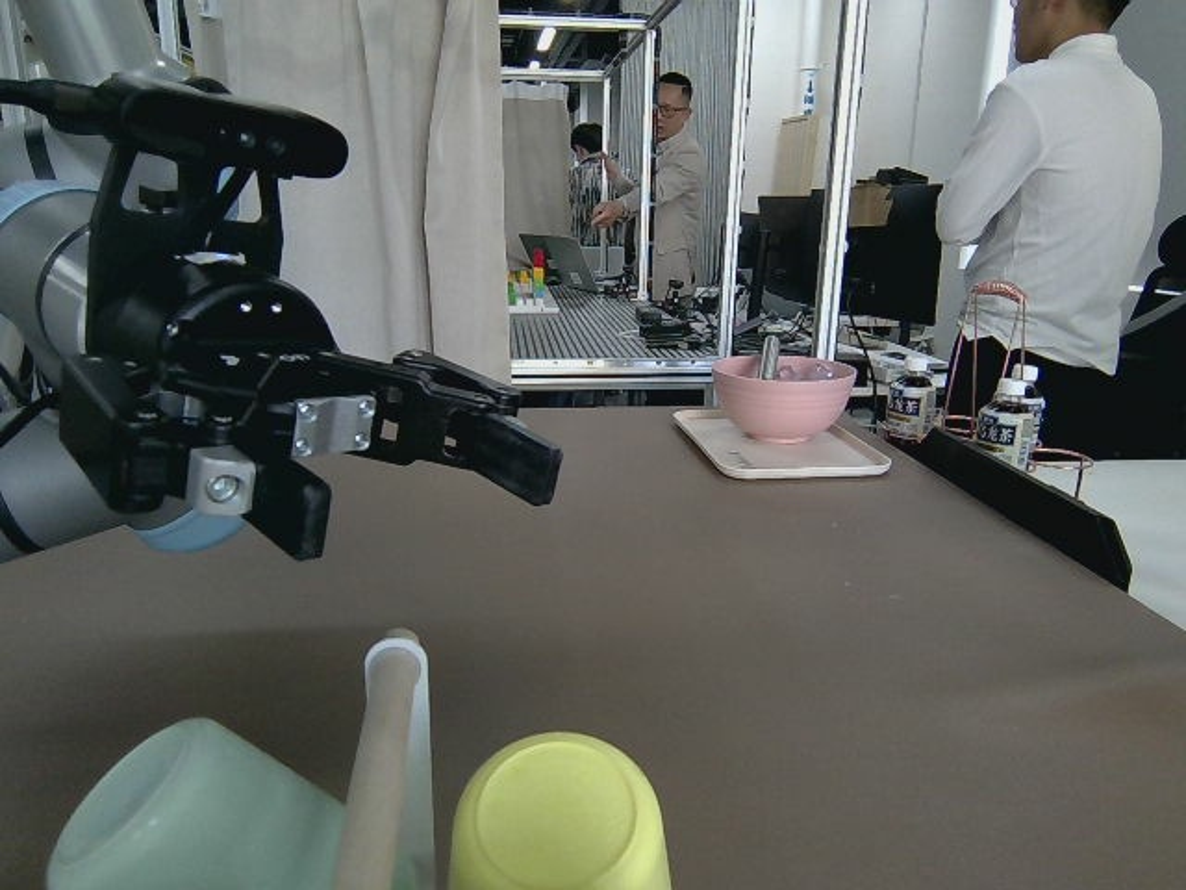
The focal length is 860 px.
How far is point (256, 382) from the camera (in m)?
0.266
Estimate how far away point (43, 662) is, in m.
0.603
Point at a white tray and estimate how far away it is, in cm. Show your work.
Pixel: (834, 453)
Edges: (694, 439), (891, 465)
Size in the image = √((891 − 694)² + (465 − 439)²) = 199 px
Real size ≈ 25.2 cm
Distance = focal length × real size / size in the image = 860 × 25.2 / 199 = 108.9 cm
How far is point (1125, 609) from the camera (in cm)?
70.6
